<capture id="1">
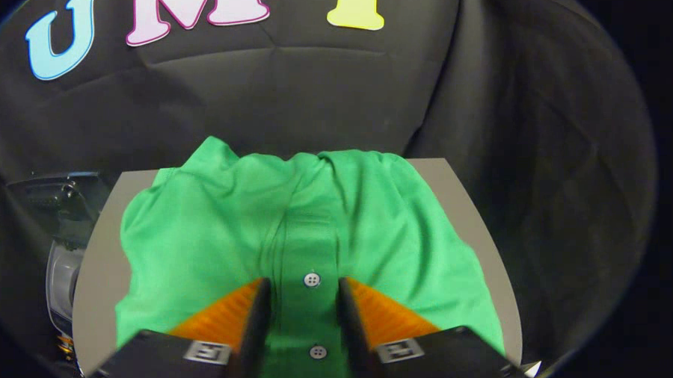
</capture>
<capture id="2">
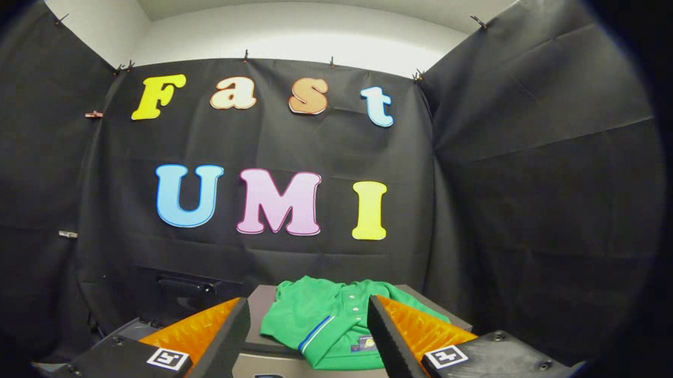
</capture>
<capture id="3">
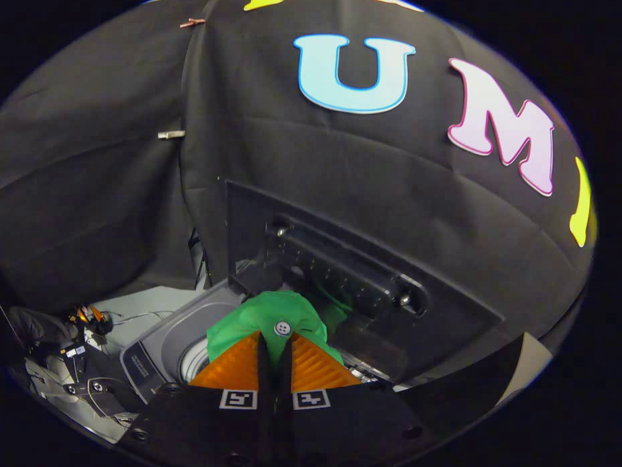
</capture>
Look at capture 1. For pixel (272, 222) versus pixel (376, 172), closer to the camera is pixel (272, 222).
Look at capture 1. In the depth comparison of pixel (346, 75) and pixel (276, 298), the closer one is pixel (276, 298).
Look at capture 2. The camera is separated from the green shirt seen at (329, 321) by 332 millimeters.
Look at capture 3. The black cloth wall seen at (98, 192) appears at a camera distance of 548 millimeters.
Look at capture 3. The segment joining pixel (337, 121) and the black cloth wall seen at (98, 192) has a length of 915 millimeters.
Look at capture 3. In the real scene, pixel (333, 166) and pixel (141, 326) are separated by 1287 millimeters, point to point.
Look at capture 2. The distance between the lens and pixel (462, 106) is 982 millimeters.
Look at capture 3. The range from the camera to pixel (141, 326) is 832 millimeters.
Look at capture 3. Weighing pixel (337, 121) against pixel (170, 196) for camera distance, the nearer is pixel (337, 121).
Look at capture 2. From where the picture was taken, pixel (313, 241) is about 1019 millimeters away.
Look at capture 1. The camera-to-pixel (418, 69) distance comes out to 617 millimeters.
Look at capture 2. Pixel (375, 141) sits 1192 millimeters from the camera.
